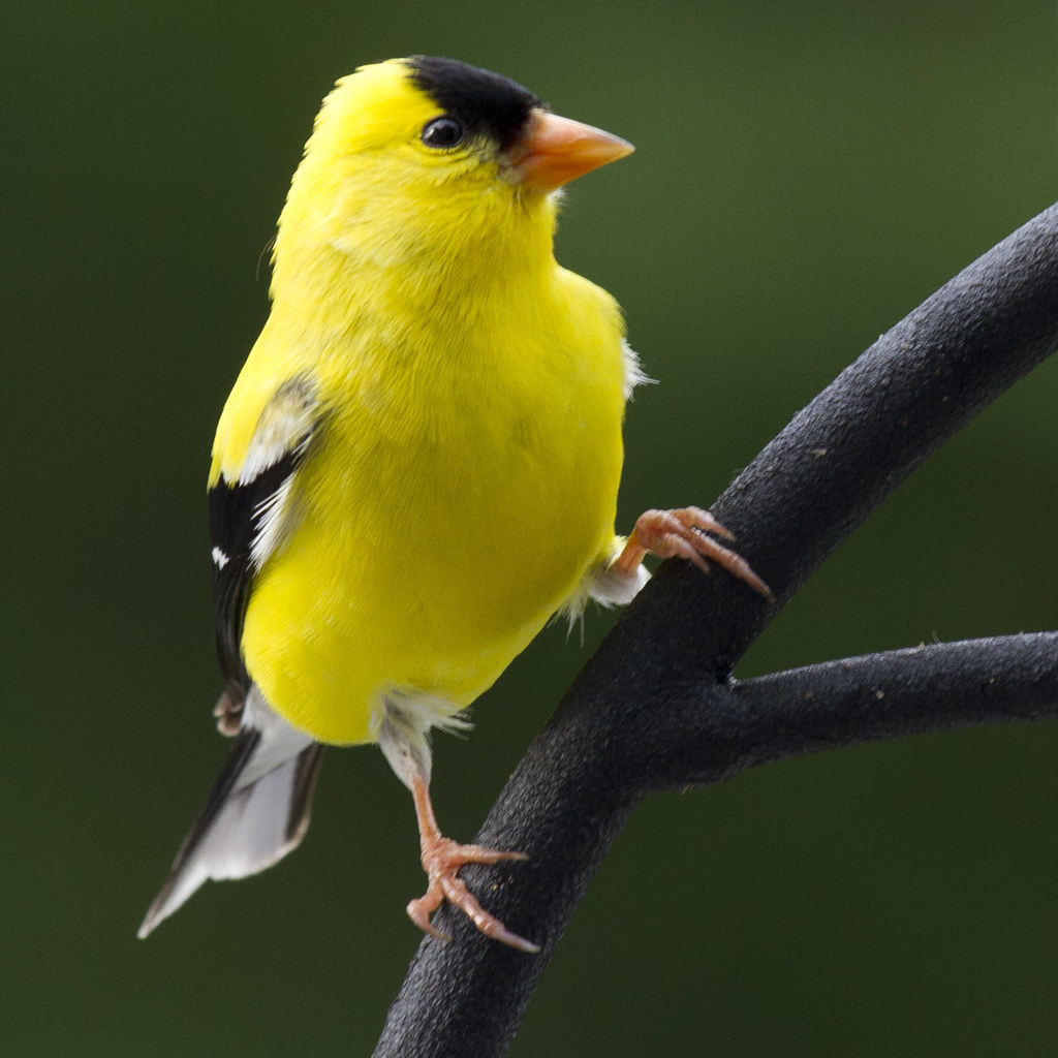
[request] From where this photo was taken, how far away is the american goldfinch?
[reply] 222 millimeters
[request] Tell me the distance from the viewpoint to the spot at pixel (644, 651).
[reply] 214 millimeters
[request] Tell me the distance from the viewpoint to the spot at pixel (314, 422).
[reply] 229 millimeters
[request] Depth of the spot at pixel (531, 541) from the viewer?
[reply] 225 millimeters
